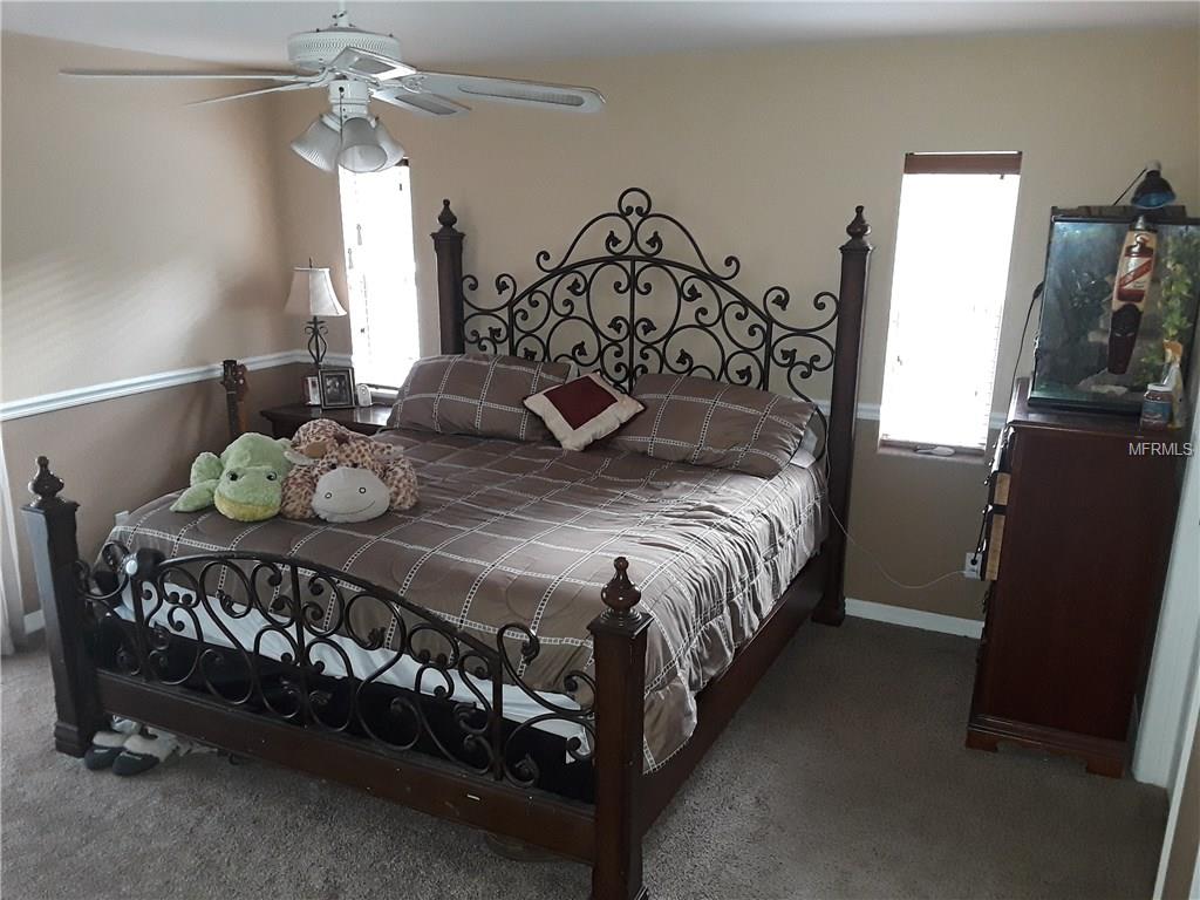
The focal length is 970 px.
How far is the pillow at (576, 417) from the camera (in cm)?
428.4
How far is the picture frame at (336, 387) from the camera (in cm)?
521.8
